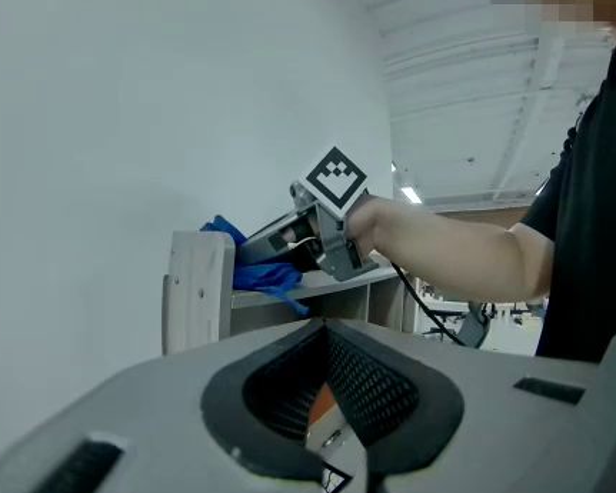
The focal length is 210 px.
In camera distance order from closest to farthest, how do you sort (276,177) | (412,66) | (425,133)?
(276,177) → (412,66) → (425,133)

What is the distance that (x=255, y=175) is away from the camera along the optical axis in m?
0.365

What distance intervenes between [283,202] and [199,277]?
261mm

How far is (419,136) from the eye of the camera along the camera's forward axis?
7.894 ft

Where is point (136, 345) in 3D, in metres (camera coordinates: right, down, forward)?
(-0.212, 0.128, 0.225)

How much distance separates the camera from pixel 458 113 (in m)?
1.827

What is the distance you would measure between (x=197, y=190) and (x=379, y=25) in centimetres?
178.6

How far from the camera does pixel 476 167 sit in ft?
9.659

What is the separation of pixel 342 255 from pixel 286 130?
0.316 m

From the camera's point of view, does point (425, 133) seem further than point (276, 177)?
Yes

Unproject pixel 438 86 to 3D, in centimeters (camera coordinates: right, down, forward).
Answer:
(124.4, -150.3, 150.1)

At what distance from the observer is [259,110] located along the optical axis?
1.173 ft

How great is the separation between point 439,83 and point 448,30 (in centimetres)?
59.0

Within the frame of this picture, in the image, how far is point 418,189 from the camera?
423.8cm

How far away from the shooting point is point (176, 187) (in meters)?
0.260

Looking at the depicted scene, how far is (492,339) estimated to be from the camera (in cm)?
256.2

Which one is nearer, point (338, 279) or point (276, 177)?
point (338, 279)

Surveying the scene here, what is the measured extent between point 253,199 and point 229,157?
8.2 cm

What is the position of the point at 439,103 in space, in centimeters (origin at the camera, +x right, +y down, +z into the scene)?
(136.1, -144.8, 169.1)

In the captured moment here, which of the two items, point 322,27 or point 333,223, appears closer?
point 333,223

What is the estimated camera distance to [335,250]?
25.6 centimetres

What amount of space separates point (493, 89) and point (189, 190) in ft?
8.607

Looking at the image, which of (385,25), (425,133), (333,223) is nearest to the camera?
(333,223)
